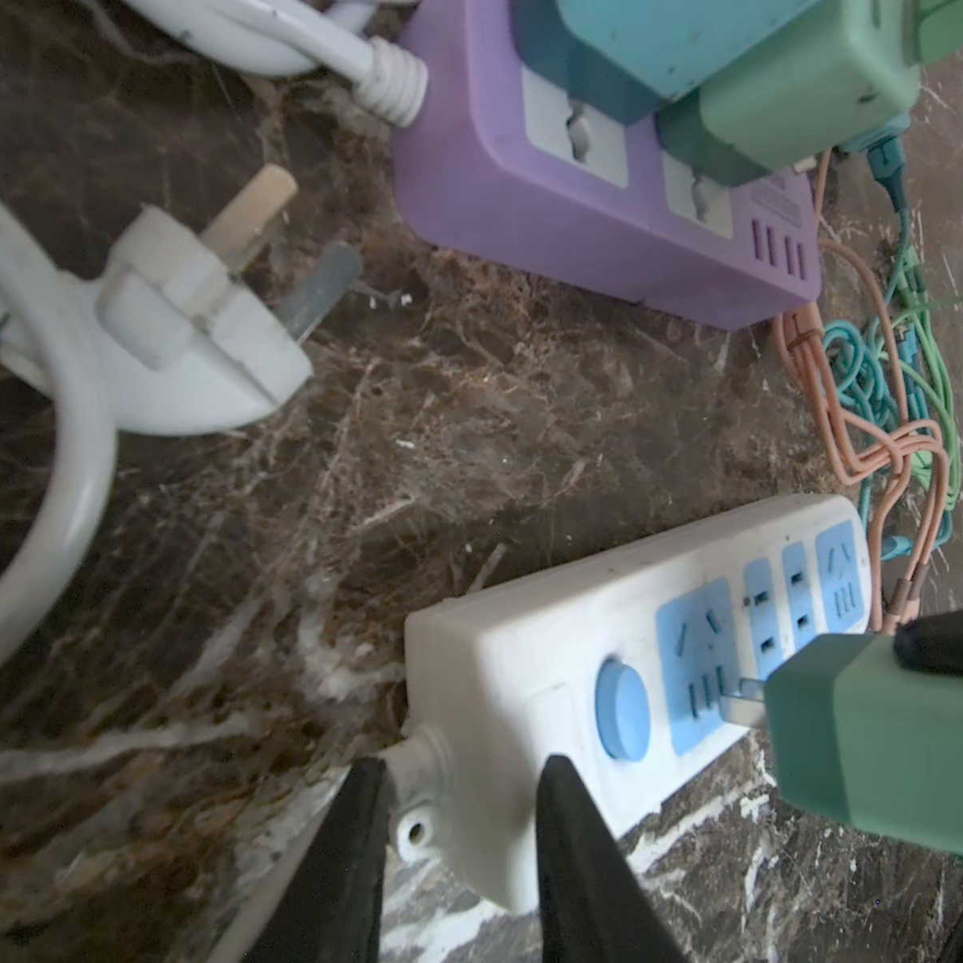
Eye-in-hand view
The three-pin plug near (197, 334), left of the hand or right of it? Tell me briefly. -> Left, as far as I can tell.
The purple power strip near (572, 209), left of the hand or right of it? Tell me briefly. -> Right, as far as I can tell.
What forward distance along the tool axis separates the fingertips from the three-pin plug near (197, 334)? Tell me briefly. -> Approx. 0.6 inches.
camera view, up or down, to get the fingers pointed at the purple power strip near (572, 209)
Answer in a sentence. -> Shift up.
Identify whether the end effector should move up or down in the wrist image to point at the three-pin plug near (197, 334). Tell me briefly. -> Up, as the camera sees it.
